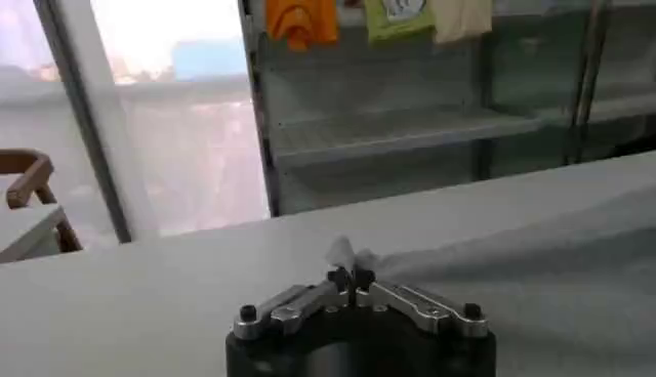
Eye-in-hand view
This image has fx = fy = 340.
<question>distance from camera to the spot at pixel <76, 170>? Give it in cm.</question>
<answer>146.6</answer>
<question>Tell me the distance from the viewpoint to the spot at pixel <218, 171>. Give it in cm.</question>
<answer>153.3</answer>
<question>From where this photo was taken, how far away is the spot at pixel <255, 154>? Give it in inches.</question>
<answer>59.8</answer>
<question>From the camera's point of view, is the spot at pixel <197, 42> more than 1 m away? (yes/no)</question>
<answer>yes</answer>
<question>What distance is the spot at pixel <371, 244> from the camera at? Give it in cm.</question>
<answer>37.4</answer>
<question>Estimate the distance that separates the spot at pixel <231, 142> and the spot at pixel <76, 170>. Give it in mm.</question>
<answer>684</answer>
